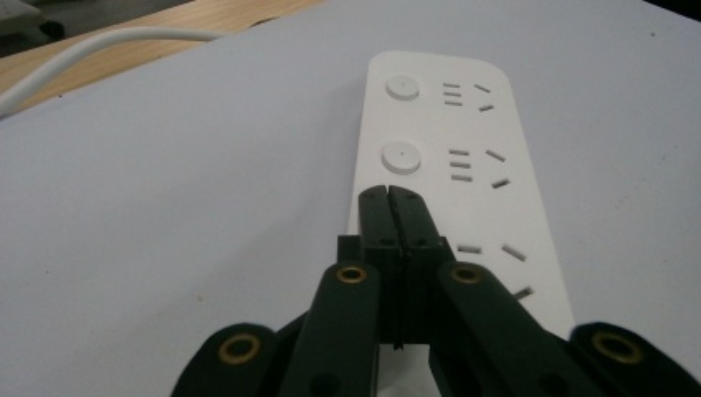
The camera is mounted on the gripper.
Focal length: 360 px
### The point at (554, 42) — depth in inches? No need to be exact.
roughly 10 in

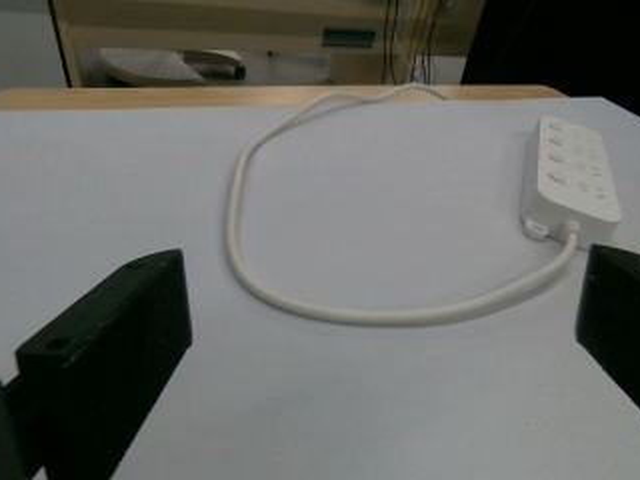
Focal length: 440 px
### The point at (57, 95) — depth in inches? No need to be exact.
roughly 18 in

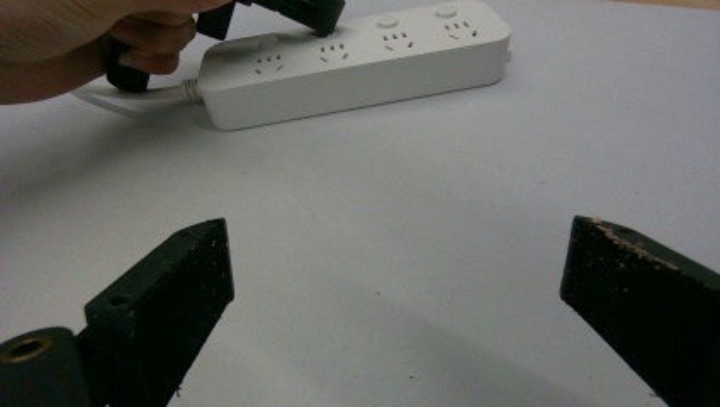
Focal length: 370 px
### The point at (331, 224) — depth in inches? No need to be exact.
roughly 7 in

